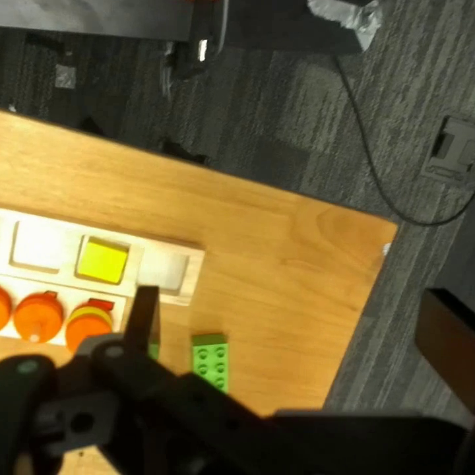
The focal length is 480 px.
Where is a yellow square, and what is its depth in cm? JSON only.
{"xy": [102, 259], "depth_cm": 38.4}
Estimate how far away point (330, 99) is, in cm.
128.9
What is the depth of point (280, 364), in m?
0.461
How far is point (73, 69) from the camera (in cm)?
116.2
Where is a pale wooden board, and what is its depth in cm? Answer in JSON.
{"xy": [47, 238], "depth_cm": 38.0}
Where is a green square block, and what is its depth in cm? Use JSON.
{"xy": [211, 342], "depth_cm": 42.6}
